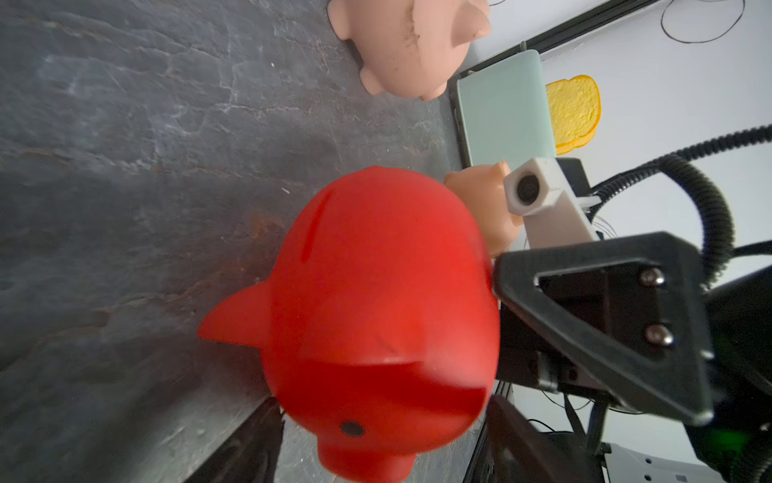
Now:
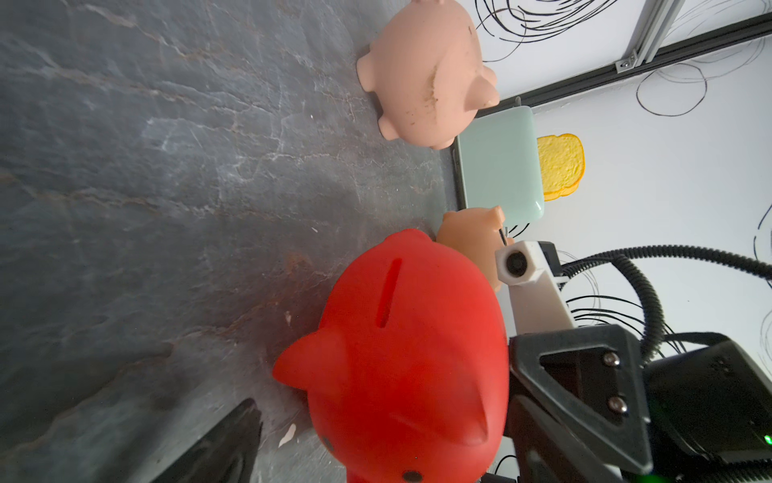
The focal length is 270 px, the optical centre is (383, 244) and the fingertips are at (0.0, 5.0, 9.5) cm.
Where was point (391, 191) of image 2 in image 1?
[381, 152]
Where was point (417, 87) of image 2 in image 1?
[395, 25]
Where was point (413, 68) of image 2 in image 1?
[388, 2]
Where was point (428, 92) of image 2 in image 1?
[408, 28]
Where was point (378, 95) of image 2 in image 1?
[356, 42]
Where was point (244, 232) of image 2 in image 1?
[193, 191]
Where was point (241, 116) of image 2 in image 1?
[177, 60]
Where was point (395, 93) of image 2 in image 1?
[372, 37]
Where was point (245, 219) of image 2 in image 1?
[192, 176]
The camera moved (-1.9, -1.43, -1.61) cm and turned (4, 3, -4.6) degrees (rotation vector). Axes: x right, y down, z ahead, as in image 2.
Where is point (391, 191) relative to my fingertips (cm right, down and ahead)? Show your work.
Same point in image 1: (381, 152)
Lens distortion: small, but non-square pixels can throw off triangulation
Depth by eye ≈ 28.8 cm
Right of the camera ≈ 0.9 cm
Down from the camera ≈ -5.2 cm
From the fingertips = (right, down, depth) - fingertips = (0.9, -5.2, 28.8) - (0.0, 5.0, 9.5) = (0.9, -10.2, 19.3) cm
Between the fingers? no
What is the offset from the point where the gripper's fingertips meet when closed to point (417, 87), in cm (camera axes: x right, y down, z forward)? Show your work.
Same point in image 1: (395, 25)
Lens distortion: small
Without the rotation = (395, 25) rotated by (-4, -3, 4.6) degrees = (396, 56)
Shift in y = 56 - 87 = -31 px
Pixels from centre = 56 - 244 = -188 px
Depth = (focal length * move down - pixels from centre * move ahead) / shift = (270 * (-1.43) - (-188) * (-1.61)) / (-31) = (-386.1 - 302.68) / (-31) = -688.78 / (-31) = 22.2 cm
Right of the camera ≈ 2.8 cm
Down from the camera ≈ -12.0 cm
From the fingertips = (right, down, depth) - fingertips = (2.8, -12.0, 22.2) - (0.0, 5.0, 9.5) = (2.8, -17.0, 12.7) cm
Between the fingers? no
